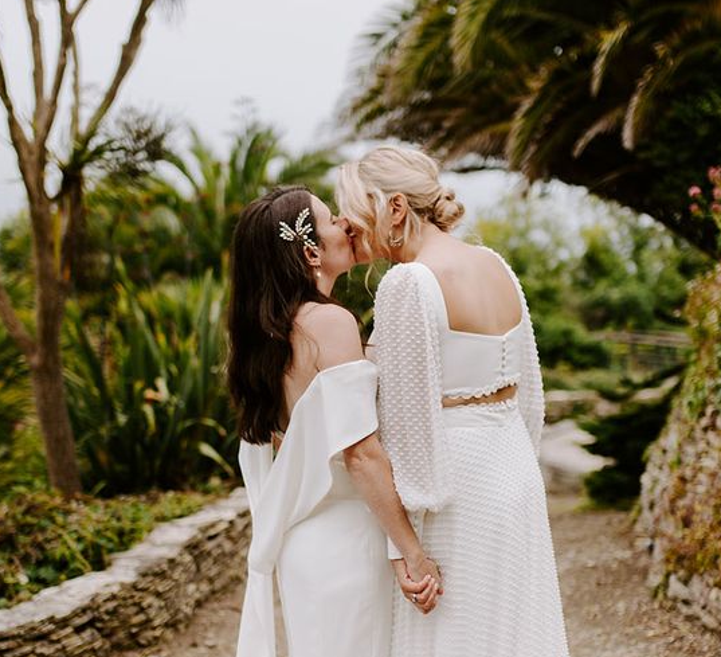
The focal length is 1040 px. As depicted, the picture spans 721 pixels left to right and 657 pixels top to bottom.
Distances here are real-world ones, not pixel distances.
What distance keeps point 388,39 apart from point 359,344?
7.72m

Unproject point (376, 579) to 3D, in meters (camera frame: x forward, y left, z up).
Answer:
(2.91, -0.04, -0.69)

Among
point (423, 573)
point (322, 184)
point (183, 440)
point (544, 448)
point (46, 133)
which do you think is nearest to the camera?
point (423, 573)

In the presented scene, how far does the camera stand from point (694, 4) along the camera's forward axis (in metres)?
7.84

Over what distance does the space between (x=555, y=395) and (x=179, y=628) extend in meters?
9.82

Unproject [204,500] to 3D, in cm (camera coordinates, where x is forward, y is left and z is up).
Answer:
(758, 113, -124)

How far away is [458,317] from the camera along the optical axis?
2.74 m

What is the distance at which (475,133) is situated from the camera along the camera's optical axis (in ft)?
31.9

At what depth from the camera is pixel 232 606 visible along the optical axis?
22.8 ft

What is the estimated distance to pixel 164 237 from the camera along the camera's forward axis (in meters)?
15.3

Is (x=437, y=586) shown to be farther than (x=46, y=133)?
No

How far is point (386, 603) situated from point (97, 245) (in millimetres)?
9642

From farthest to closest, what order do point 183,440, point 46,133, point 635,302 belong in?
point 635,302 → point 183,440 → point 46,133

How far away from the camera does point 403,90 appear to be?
9.37m

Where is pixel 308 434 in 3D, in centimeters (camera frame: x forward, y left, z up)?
(289, 15, -29)

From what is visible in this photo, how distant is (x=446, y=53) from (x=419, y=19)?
394 millimetres

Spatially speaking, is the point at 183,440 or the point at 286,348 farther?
the point at 183,440

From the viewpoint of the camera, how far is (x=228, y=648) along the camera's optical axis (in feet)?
20.2

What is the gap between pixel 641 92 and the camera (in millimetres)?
7674

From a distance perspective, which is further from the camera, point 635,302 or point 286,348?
point 635,302

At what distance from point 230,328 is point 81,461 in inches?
216

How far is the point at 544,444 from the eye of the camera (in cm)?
1275

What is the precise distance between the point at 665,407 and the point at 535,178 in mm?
2216
